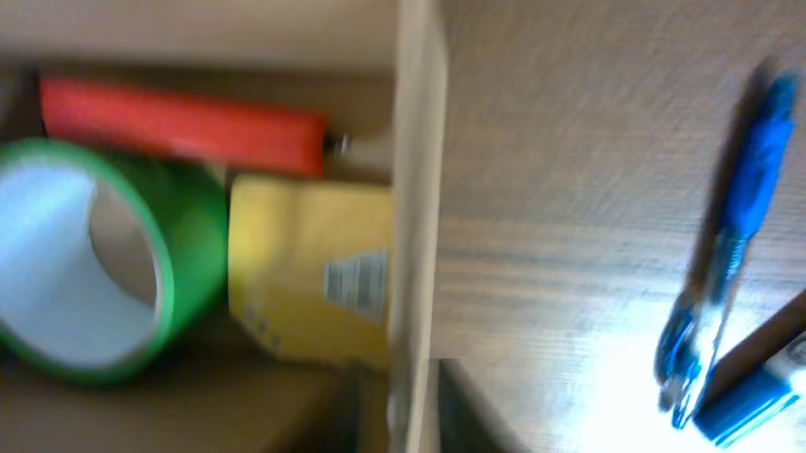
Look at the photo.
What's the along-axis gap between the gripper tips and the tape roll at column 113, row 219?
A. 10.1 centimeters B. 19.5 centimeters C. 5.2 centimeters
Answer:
A. 10.1 centimeters
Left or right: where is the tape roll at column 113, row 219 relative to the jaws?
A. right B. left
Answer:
B. left
